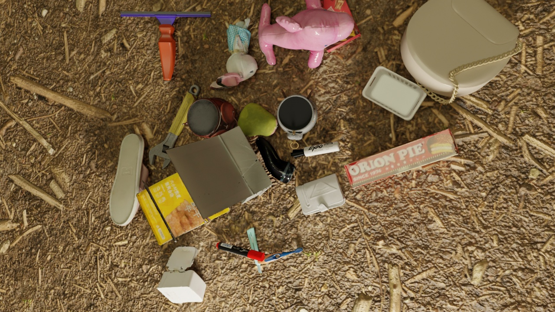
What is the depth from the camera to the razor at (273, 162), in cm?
103.6
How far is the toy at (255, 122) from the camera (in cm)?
103.8
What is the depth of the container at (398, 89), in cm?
92.8
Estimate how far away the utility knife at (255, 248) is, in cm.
108.9
